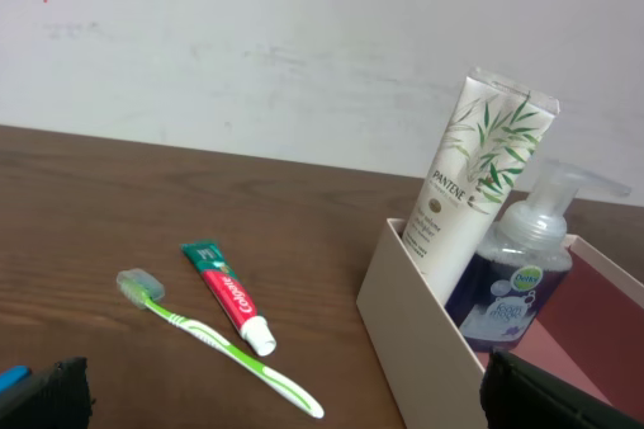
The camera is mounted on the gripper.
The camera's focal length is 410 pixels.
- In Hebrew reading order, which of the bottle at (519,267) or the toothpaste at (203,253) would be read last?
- The toothpaste
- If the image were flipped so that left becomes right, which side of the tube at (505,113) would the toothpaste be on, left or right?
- Right
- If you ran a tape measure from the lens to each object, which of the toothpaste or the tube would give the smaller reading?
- The tube
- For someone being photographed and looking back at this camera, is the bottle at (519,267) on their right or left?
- Left
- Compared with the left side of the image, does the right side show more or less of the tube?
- More
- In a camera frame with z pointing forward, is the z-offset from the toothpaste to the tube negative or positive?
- Negative
